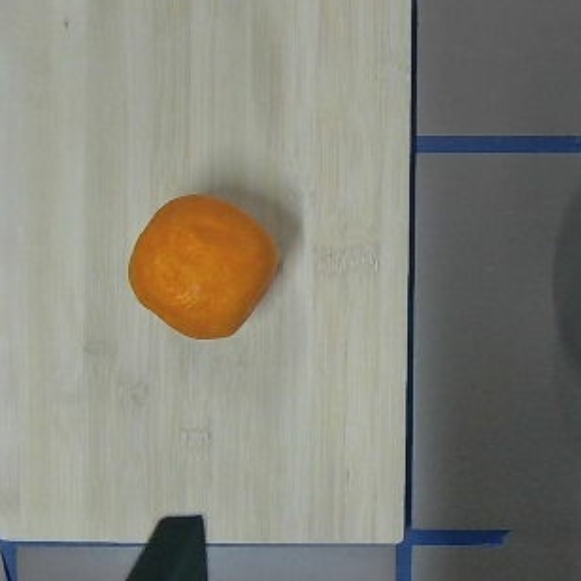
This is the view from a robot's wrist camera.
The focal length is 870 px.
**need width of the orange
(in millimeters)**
68

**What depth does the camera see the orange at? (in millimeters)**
441

